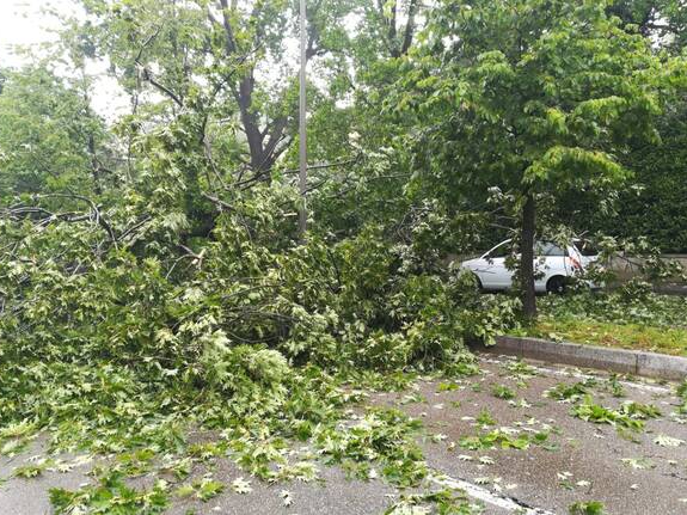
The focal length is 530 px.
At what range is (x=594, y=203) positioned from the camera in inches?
369

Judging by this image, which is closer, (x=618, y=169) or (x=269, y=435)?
(x=269, y=435)

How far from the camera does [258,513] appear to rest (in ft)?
10.4

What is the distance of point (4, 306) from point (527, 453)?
5.90 meters

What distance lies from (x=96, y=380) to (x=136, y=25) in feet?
20.3

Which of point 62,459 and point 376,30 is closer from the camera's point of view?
point 62,459

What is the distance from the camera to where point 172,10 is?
13.5 meters

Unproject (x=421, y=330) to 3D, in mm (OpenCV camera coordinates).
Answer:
(993, 931, 6787)

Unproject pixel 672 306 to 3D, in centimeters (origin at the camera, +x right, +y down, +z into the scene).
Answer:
(597, 89, 962)

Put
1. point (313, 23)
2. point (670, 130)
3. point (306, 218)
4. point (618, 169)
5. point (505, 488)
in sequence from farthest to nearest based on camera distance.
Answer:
point (313, 23)
point (670, 130)
point (306, 218)
point (618, 169)
point (505, 488)

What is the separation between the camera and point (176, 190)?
7291 millimetres

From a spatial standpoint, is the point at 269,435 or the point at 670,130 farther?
the point at 670,130

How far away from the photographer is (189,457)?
399 cm

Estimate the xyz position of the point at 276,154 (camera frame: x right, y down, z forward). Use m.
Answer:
(-1.86, -2.86, 14.81)

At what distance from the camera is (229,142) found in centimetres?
1088

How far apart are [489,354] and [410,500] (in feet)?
14.6

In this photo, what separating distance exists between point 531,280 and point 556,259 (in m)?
4.80

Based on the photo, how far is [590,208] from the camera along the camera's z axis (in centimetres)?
1002

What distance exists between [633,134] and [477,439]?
5.15 meters

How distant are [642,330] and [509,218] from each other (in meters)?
2.64

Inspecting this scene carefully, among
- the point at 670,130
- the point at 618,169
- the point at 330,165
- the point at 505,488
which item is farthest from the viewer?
the point at 670,130

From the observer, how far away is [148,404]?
200 inches

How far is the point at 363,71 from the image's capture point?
13872mm
